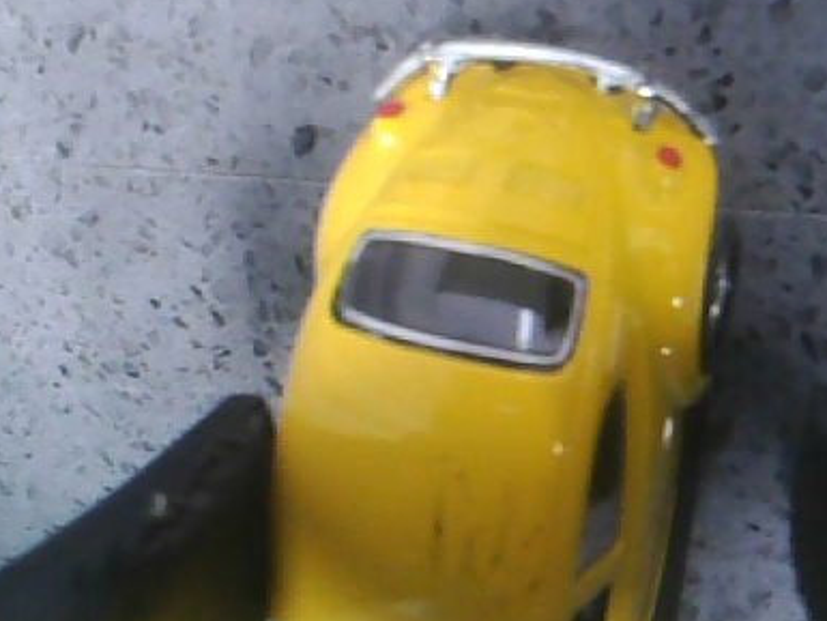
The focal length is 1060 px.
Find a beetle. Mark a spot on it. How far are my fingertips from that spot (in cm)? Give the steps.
Where the fingertips would meet: at (526, 520), depth ≈ 11.6 cm
Beetle: at (488, 456), depth ≈ 9.7 cm
Ahead = object depth - fingertip depth = 9.7 - 11.6 = -1.9 cm
Right of the fingertips ≈ -0.3 cm
Down from the fingertips ≈ -1.1 cm
Distance = sqrt(ahead^2 + right^2 + down^2) = sqrt((-1.9)^2 + (-0.3)^2 + (-1.1)^2) = 2.2 cm
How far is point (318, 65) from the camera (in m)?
0.137
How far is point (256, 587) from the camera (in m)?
0.108
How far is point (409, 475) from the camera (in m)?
0.098
